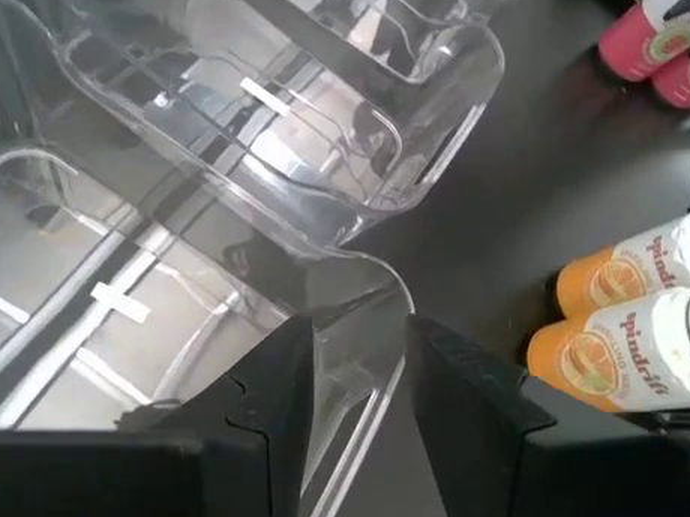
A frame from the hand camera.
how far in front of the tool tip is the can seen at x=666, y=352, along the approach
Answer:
12.6 centimetres
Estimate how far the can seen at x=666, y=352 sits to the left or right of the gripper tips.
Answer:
Right 17.5 centimetres
